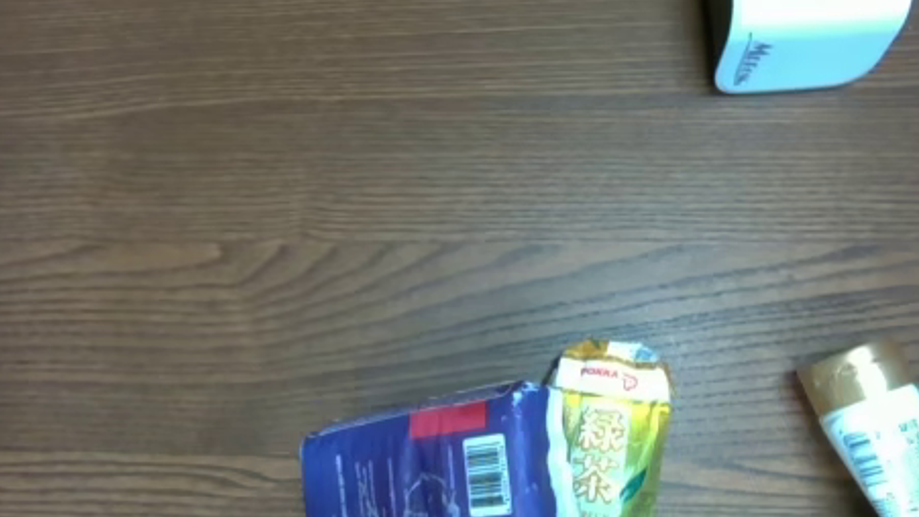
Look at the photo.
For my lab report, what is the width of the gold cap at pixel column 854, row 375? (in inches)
1.0 inches

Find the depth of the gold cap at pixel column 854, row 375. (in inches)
12.5 inches

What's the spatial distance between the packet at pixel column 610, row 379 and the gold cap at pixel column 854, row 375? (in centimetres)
11.7 centimetres

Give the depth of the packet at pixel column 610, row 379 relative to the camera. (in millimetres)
326 millimetres

